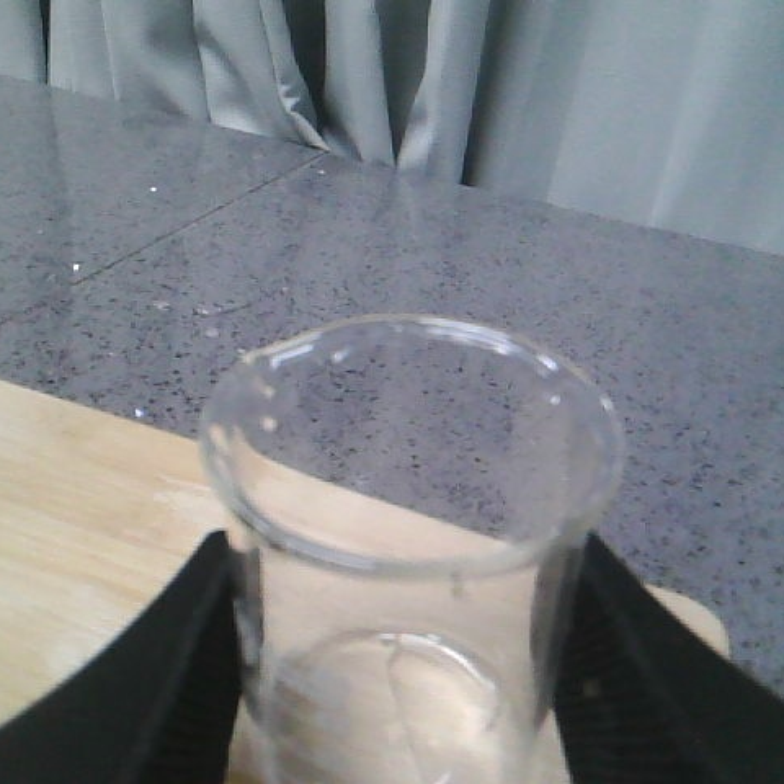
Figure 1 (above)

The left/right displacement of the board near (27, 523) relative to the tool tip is 7.3 cm to the left.
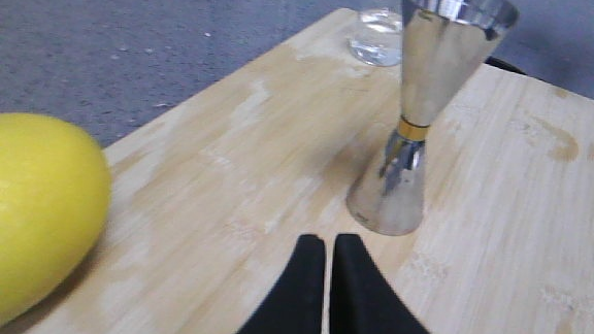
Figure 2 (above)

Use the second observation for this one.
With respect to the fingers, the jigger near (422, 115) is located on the right.
